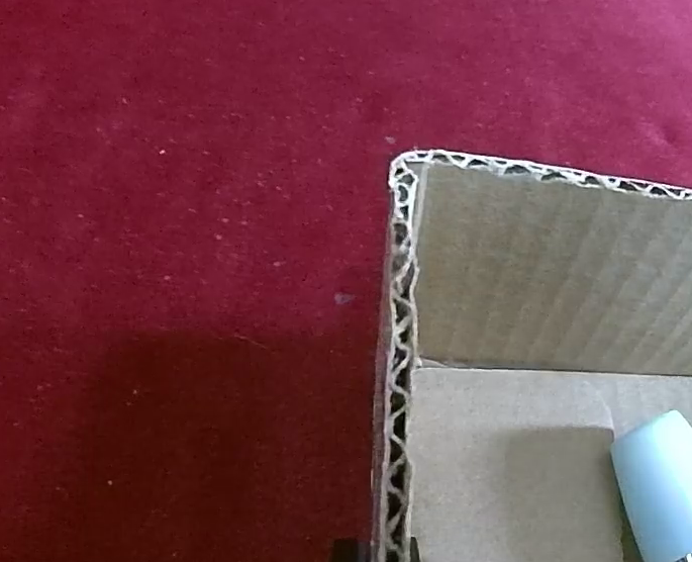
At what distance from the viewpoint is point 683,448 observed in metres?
0.116

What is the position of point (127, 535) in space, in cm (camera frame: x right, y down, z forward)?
(-5.1, 5.6, 12.7)

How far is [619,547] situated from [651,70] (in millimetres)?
196

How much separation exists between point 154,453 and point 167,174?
3.64 inches

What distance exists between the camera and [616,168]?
0.636ft

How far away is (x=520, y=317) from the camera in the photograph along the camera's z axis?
128 mm

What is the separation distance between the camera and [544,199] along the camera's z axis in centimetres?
10.0

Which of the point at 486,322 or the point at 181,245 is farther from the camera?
the point at 181,245

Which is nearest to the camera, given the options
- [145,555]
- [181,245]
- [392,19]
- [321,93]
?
[145,555]

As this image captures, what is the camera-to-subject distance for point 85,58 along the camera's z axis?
0.237 meters

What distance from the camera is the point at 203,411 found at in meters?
0.145

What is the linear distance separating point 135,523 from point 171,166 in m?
0.113

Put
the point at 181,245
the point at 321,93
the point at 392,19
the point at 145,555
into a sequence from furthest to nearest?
1. the point at 392,19
2. the point at 321,93
3. the point at 181,245
4. the point at 145,555

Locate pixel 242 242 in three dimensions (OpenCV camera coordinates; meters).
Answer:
(-0.029, -0.011, 0.175)

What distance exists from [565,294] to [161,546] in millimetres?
103

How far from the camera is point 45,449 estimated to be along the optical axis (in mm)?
139

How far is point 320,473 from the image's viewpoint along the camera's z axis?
13.6 centimetres

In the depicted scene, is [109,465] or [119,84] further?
[119,84]

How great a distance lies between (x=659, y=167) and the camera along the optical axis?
0.196m

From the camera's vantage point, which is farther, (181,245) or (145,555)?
(181,245)

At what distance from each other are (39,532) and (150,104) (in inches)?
5.94

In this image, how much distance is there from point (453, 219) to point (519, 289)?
25 millimetres

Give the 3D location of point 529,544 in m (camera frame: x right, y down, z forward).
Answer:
(0.041, 0.057, 0.123)
